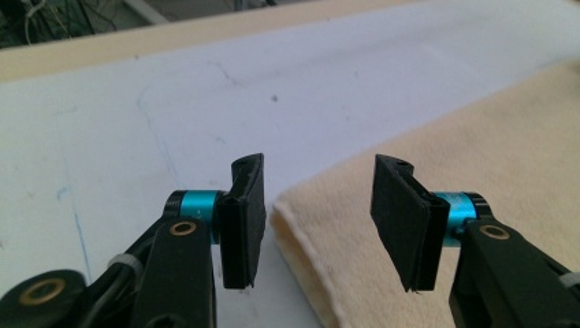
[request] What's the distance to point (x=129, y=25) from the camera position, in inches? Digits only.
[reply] 55.4
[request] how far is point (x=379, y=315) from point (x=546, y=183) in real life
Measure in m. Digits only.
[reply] 0.140
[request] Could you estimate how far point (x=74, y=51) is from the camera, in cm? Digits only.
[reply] 26.2
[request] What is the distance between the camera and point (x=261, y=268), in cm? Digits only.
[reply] 15.2
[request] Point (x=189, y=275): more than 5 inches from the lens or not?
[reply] no
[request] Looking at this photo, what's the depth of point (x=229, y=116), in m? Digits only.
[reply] 0.216
